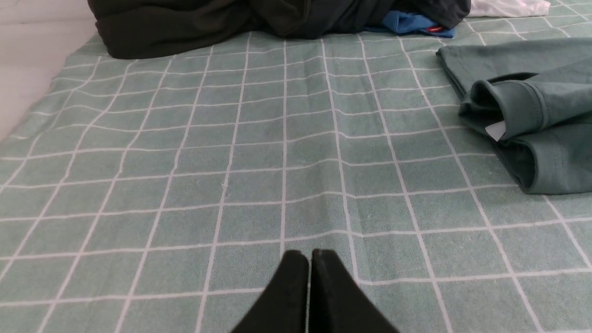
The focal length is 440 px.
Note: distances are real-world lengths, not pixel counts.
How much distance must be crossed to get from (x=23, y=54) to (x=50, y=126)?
9.15 inches

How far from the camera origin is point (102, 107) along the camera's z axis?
464mm

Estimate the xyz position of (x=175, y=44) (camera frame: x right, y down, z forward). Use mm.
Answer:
(-152, -154, 559)

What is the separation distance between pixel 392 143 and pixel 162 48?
13.23 inches

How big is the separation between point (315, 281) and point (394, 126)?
0.315m

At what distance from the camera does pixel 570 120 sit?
314 mm

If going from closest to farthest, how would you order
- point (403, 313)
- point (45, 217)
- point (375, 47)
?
point (403, 313) < point (45, 217) < point (375, 47)

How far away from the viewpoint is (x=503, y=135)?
1.052 ft

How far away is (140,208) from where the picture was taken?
1.095 ft

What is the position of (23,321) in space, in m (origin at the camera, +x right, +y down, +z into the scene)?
(-0.163, 0.092, 0.262)

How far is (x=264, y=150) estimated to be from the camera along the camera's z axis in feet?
1.248

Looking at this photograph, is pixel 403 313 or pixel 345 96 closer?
pixel 403 313

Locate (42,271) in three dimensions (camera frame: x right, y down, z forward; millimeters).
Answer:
(-168, 70, 292)

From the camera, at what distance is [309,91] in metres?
0.459

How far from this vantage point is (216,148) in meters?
0.389

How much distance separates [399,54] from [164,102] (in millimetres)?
271

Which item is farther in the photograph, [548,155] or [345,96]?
[345,96]

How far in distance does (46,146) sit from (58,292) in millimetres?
186

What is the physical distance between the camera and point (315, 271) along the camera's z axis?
10.1 cm

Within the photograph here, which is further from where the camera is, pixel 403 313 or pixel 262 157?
pixel 262 157

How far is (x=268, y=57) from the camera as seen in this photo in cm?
53.3

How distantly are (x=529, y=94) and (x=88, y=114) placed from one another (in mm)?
403

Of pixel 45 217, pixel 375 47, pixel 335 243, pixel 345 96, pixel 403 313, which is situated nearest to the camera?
pixel 403 313
